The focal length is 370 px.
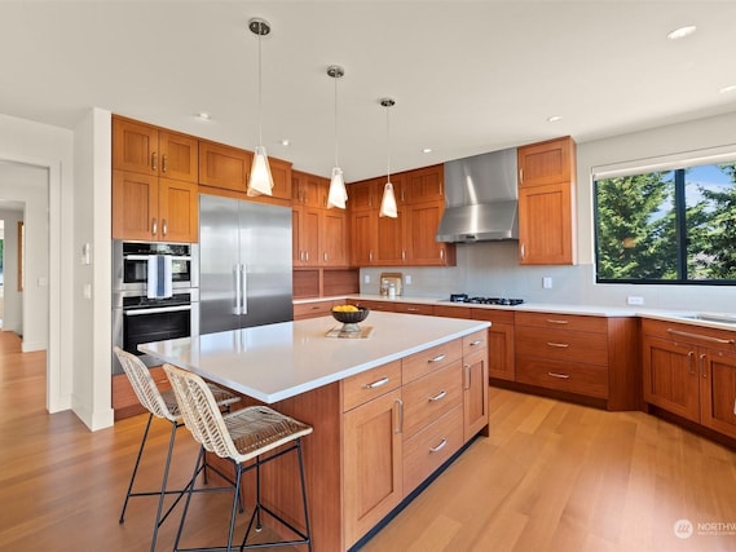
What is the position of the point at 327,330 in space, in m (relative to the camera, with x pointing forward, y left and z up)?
(2.37, 0.26, -0.35)

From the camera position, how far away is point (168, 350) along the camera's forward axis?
5.72 ft

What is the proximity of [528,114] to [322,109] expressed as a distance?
5.55ft

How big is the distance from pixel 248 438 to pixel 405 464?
814mm

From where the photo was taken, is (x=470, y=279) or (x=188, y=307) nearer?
(x=188, y=307)

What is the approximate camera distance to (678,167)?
340 centimetres

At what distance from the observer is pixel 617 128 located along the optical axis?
3.42 m

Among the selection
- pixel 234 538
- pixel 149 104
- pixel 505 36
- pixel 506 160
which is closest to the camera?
pixel 234 538

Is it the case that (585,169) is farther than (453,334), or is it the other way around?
(585,169)

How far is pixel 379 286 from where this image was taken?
5.52 meters

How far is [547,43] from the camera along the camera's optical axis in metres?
2.10

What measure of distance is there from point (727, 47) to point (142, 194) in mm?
4130

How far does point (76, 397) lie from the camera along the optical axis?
3138 mm

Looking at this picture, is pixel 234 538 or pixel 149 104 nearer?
pixel 234 538

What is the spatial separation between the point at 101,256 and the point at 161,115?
4.04 ft

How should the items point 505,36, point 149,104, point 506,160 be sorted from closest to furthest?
point 505,36 → point 149,104 → point 506,160

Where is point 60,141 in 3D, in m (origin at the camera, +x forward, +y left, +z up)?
(3.13, 2.70, 1.18)

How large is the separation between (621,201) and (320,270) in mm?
3596

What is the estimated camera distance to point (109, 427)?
2.88 m

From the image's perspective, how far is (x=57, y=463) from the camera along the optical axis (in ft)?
7.60

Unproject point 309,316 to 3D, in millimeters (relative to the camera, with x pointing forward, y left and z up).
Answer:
(4610, 739, -505)

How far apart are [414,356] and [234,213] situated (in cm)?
265

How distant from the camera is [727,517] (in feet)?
6.11
